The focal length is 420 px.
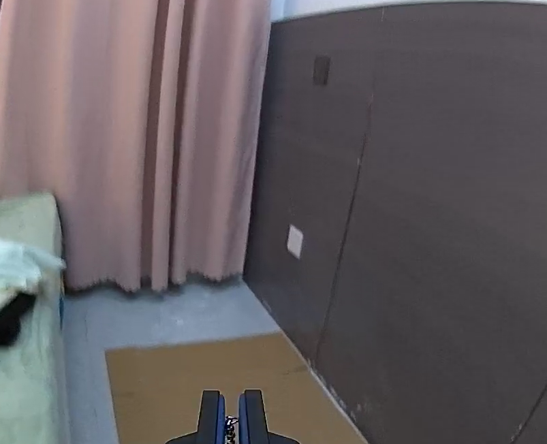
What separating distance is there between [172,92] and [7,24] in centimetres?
66.7

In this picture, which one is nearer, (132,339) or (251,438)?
(251,438)

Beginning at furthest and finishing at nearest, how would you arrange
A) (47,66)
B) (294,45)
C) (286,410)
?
(294,45) > (47,66) > (286,410)

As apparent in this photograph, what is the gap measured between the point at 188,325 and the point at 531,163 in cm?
128.5

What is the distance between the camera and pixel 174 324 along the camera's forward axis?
1521 mm

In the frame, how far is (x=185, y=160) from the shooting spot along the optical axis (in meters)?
1.548

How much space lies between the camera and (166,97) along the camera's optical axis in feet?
4.685

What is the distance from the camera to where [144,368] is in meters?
1.253

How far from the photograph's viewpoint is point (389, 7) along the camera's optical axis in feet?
3.354

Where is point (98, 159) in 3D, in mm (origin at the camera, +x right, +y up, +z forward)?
(-636, 250, 1449)

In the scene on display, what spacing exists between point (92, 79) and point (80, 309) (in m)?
0.887

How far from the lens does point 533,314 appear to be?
67.3 centimetres

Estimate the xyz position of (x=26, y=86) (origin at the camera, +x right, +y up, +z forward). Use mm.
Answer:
(-850, 522, 1260)

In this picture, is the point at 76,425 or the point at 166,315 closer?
the point at 76,425

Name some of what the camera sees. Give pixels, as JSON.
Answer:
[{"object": "thin chain", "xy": [230, 437]}]

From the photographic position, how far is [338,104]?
126.7 centimetres

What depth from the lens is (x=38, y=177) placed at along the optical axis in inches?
54.98

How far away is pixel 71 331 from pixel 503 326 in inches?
53.85
